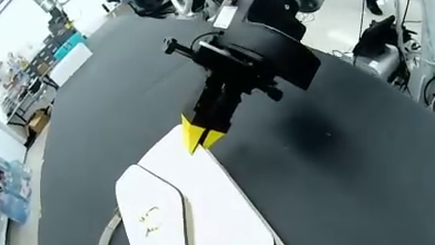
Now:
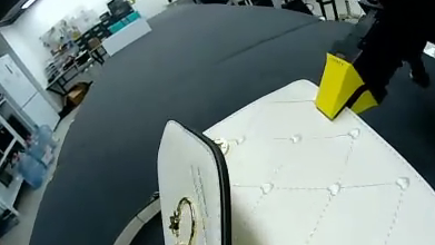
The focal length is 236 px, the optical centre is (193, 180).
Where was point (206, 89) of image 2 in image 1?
[136, 123]
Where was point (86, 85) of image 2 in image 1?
[44, 110]
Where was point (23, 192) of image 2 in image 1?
[11, 229]
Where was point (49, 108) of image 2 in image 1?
[14, 142]
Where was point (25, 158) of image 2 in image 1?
[4, 197]
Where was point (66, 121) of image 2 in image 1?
[33, 152]
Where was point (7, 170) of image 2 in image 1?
out of view
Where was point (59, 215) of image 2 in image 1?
[56, 240]
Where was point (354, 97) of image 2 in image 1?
[203, 137]
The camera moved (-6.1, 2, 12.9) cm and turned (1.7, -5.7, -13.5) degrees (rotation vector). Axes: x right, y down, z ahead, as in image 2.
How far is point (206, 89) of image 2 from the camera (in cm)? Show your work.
Match in image 1: (136, 123)
Lens distortion: too large to triangulate
Depth: about 34.9 cm
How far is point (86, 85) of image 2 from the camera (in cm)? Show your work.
Match in image 1: (44, 110)
Lens distortion: too large to triangulate
Depth: about 454.3 cm
